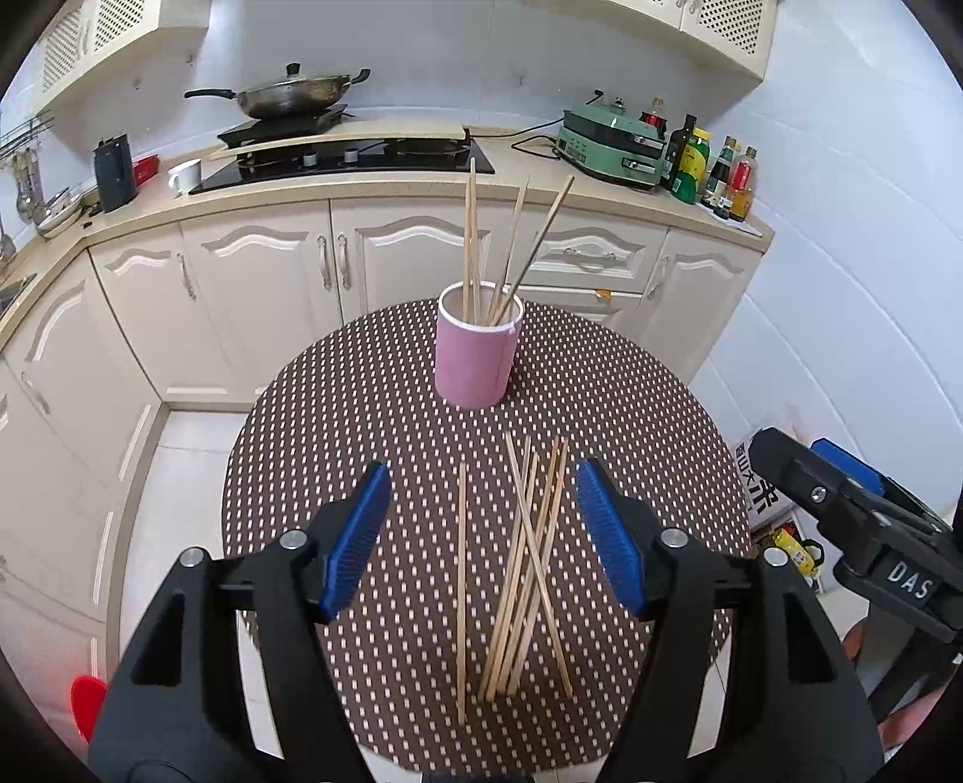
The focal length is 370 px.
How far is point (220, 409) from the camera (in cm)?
107.4
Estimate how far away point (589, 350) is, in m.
0.48
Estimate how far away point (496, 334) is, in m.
0.32
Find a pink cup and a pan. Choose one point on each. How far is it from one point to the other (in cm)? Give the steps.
Pink cup: pixel (473, 357), depth ~ 33.5 cm
Pan: pixel (299, 93), depth ~ 60.5 cm
Gap in the image plane ~ 76.3 cm
Depth gap = 60.5 - 33.5 = 27.0 cm
Total distance = sqrt(gap in the image plane**2 + depth gap**2) = sqrt(76.3**2 + 27.0**2) = 80.9 cm
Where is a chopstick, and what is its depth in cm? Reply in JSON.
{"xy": [499, 314], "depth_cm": 35.7}
